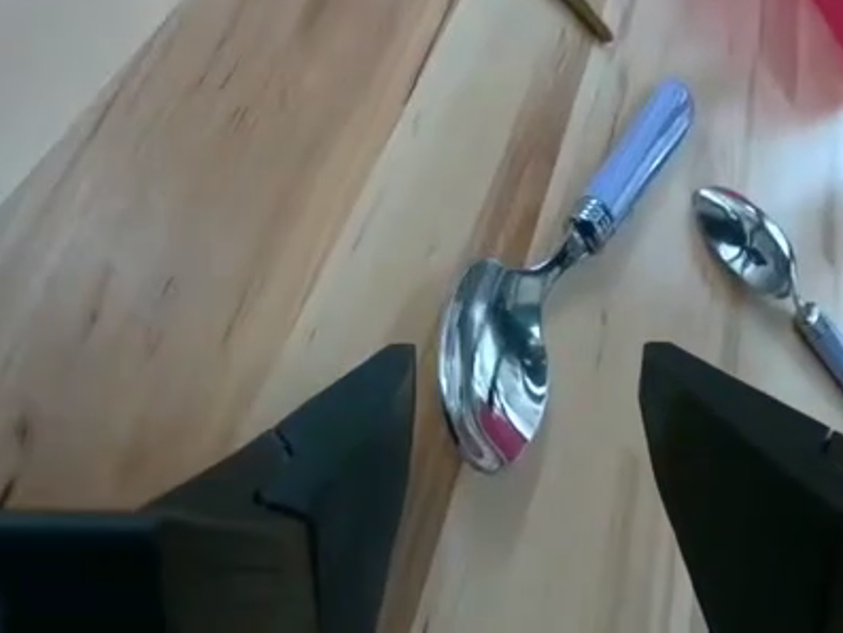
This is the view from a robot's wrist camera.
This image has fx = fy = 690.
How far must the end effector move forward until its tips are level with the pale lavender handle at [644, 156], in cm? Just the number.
9.7

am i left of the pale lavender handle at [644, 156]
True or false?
True.

